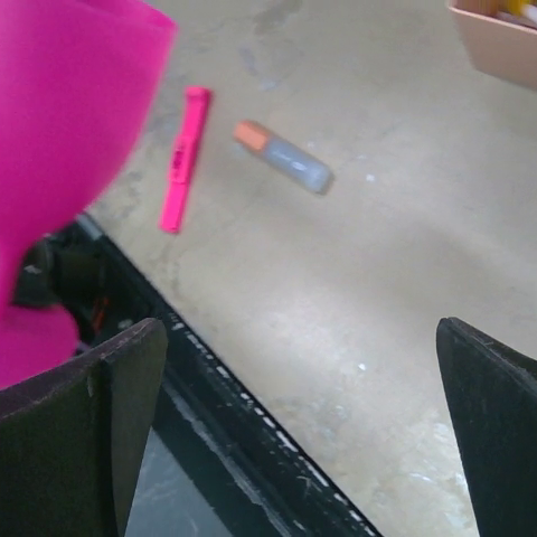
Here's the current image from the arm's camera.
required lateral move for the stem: left
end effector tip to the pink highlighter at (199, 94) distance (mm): 437
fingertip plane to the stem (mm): 56
